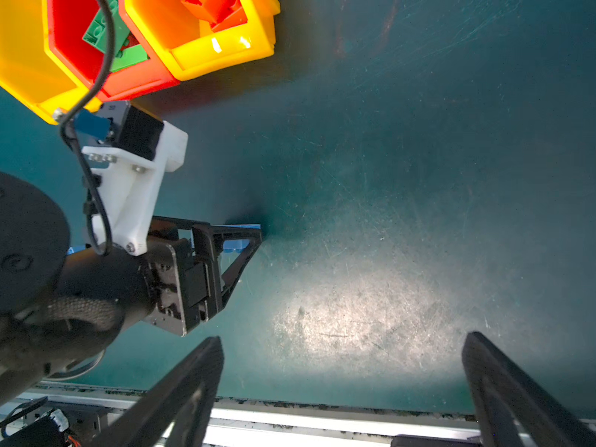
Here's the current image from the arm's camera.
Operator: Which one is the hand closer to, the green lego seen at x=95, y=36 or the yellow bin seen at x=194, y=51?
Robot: yellow bin
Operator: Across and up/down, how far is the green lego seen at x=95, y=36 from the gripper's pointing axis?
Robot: left: 26.6 cm, then up: 12.4 cm
